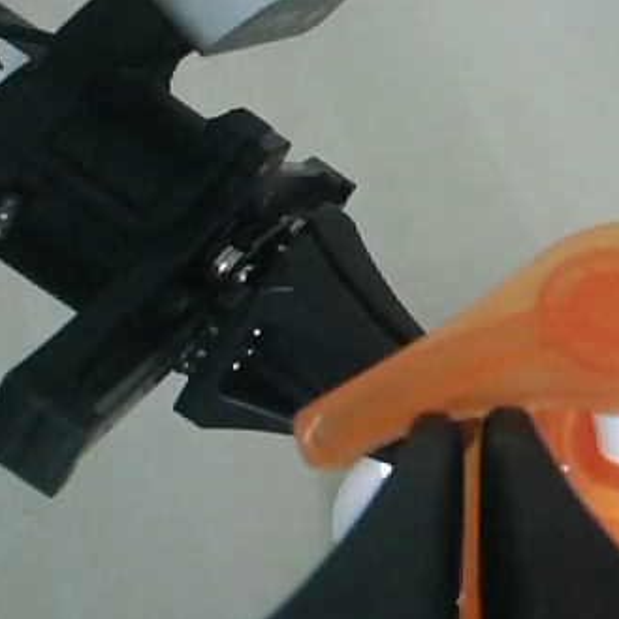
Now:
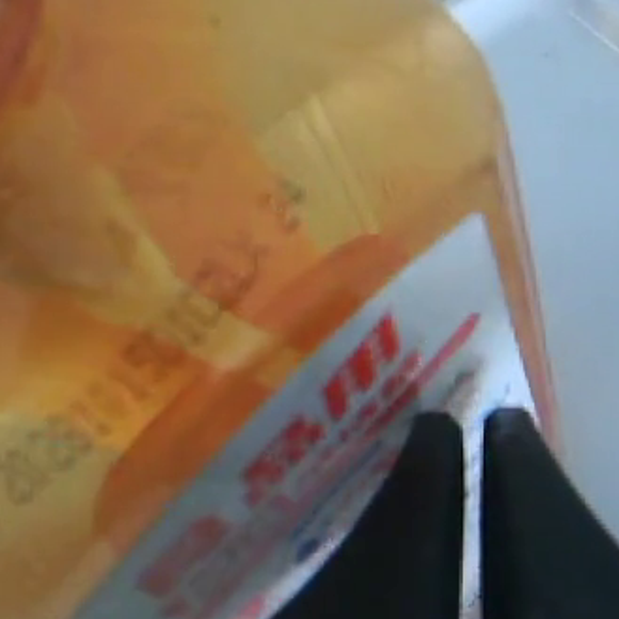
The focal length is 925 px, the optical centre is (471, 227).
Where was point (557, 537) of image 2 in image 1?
on the gripper
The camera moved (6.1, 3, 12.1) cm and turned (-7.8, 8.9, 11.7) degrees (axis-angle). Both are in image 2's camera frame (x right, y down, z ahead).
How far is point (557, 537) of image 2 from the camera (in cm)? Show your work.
Same point in image 1: it moves with the camera, so can't triangulate
Estimated depth: about 8.5 cm
